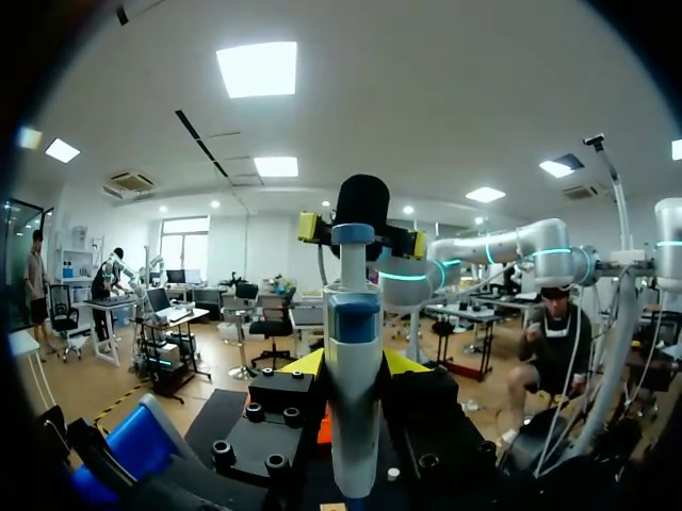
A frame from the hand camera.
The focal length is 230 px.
Input: Estimate the distance that separates pixel column 516, row 159 and the pipette located at column 353, row 404. A rough figure will do.
Output: In the real scene, pixel column 516, row 159 and the pipette located at column 353, row 404 are separated by 3.4 m, point to point.
Input: If you measured straight from pixel column 302, row 317 to pixel column 183, row 174 with a ruler, what would you get? A rough figure will do.
Output: Going straight from pixel column 302, row 317 to pixel column 183, row 174 covers 2.9 m.
Input: Report the depth value at pixel column 436, row 101. A rough figure will do.
Output: Along the camera's viewing axis, pixel column 436, row 101 is 1.5 m out.
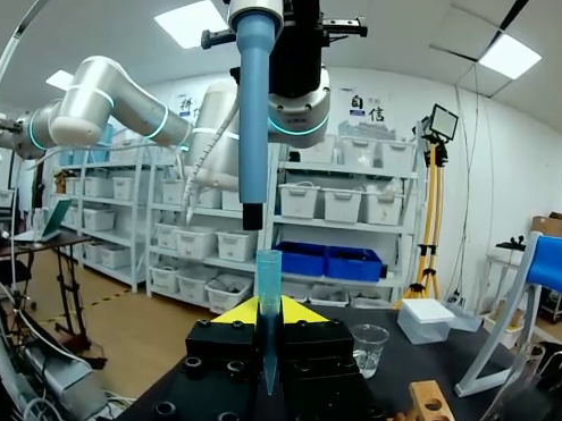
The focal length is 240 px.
Input: Estimate the distance that separates pixel column 242, row 249 and pixel column 455, row 301. A rough figure will do.
Output: In the real scene, pixel column 242, row 249 and pixel column 455, row 301 are separated by 2.3 m, point to point.
Input: If you measured straight from pixel column 215, row 205 to pixel column 429, row 68 with a ruler, what would you get? A rough figure will do.
Output: Going straight from pixel column 215, row 205 to pixel column 429, row 68 covers 2.6 m.
Input: Report the depth value at pixel column 455, row 301. A rough figure will do.
Output: Along the camera's viewing axis, pixel column 455, row 301 is 1.9 m out.
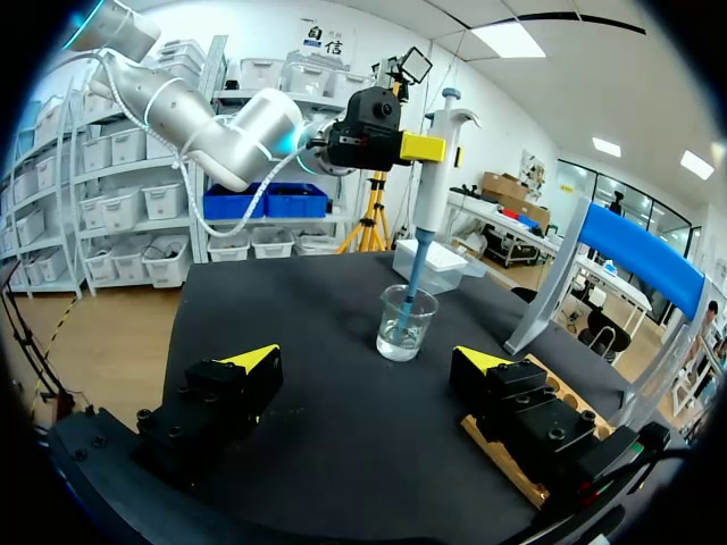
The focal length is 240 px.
Input: Estimate the distance that separates pixel column 237, row 85 and the pipette located at column 432, row 170. A rough figure will do.
Output: In the real scene, pixel column 237, row 85 and the pipette located at column 432, row 170 are separated by 1.7 m, point to point.
Input: If you measured straight from pixel column 408, row 200 to pixel column 478, row 186 with a ruler, what would you get? A rough figure will do.
Output: Going straight from pixel column 408, row 200 to pixel column 478, row 186 covers 1.3 m.
Input: Report the depth value at the pipette located at column 432, row 170. A rough figure will do.
Output: Along the camera's viewing axis, the pipette located at column 432, row 170 is 0.2 m out.
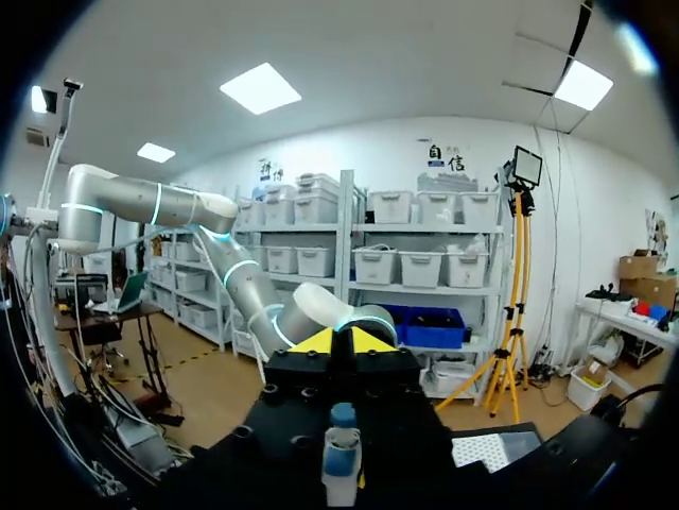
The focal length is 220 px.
Input: Estimate the distance that separates pixel column 509, row 221 and pixel column 258, row 84. A rough figure will do.
Output: In the real scene, pixel column 509, row 221 and pixel column 258, row 84 are separated by 2.3 m, point to point.
Input: If you measured straight from pixel column 171, row 135 to pixel column 284, row 287 with a ruler, what would you get? A rough figure will do.
Output: Going straight from pixel column 171, row 135 to pixel column 284, row 287 covers 2.7 m.
Input: Report the depth value at pixel column 509, row 221. A rough figure will do.
Output: Along the camera's viewing axis, pixel column 509, row 221 is 1.2 m out.
